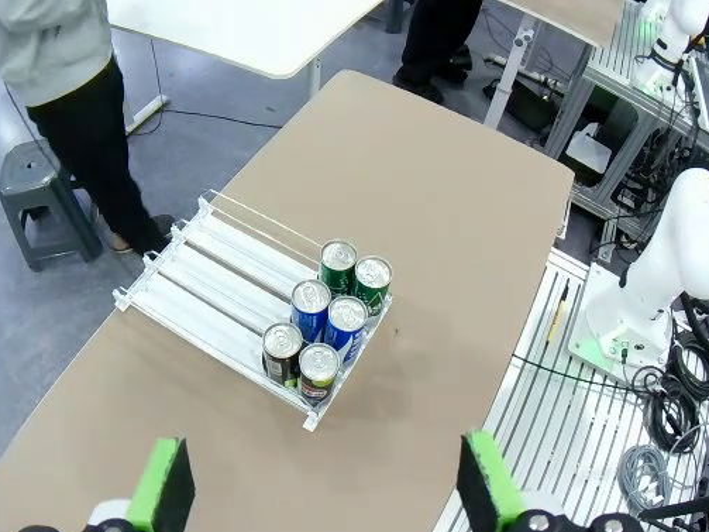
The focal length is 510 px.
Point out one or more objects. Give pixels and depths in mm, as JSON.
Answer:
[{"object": "dispenser", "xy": [212, 261], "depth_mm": 826}]

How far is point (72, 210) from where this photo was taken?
159.4 cm

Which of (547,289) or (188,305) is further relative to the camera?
(547,289)

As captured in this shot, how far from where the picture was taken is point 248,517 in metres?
0.622

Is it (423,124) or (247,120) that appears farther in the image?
(247,120)

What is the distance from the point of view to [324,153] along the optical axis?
39.01 inches

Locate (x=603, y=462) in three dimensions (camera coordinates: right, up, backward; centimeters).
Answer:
(48.6, -37.0, -84.6)

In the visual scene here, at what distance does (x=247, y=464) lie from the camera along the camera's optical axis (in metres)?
0.661

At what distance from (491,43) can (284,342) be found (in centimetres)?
293.2

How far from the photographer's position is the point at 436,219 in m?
0.933

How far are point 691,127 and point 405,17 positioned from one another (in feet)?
6.649

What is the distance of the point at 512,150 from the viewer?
1070mm

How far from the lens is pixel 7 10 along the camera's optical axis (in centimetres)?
73.4

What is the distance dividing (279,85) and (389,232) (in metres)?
1.802

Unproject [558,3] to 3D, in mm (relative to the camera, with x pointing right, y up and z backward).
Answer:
(747, 948, -1567)

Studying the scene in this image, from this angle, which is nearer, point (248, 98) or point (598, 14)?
point (598, 14)

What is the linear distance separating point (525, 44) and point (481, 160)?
932mm

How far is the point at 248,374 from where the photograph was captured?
0.720 metres
